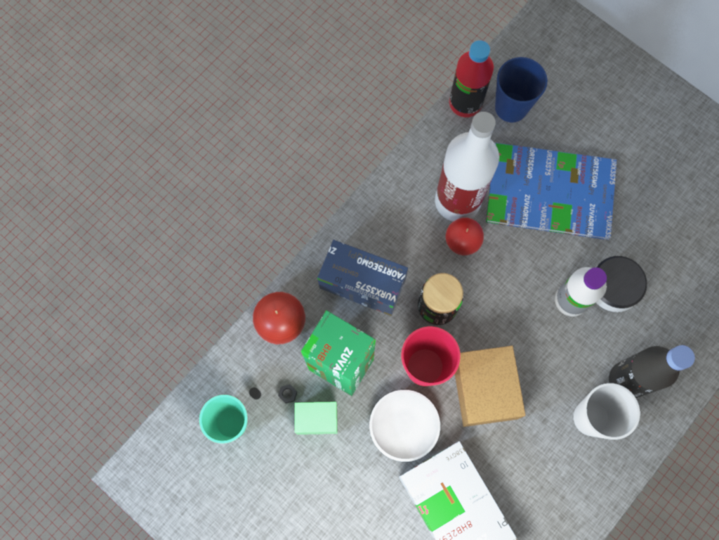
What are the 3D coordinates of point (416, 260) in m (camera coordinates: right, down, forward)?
(0.092, -0.015, 1.358)

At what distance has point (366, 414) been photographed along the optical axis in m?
1.29

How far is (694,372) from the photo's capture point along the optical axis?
4.301 feet

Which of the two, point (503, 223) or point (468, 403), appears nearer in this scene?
point (468, 403)

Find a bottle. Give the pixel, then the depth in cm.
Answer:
(651, 369), 114.6 cm

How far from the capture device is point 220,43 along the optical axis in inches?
92.01

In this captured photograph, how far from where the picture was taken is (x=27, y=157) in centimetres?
225.2

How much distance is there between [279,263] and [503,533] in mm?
1135

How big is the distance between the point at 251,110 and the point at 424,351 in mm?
1186

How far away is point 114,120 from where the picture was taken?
89.71 inches

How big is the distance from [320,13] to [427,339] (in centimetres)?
138.8

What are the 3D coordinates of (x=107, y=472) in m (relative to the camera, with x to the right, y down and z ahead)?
(-0.381, 0.307, 1.273)

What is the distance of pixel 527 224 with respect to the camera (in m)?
1.36

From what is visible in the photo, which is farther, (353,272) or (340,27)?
(340,27)

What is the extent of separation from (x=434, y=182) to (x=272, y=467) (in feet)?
1.73

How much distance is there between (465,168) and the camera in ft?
3.86

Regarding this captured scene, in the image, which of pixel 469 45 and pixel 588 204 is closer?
pixel 588 204

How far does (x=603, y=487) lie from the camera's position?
1267 mm
